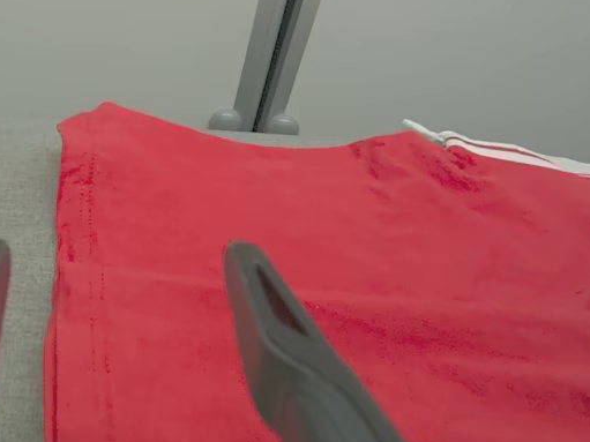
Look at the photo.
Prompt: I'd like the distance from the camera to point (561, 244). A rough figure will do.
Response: ~34cm

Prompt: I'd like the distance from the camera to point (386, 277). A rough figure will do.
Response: ~28cm

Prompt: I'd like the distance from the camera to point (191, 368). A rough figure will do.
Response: ~20cm

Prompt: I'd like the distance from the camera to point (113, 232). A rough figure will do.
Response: ~25cm

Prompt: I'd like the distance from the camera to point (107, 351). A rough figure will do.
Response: ~19cm

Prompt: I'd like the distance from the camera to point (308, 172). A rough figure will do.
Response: ~35cm

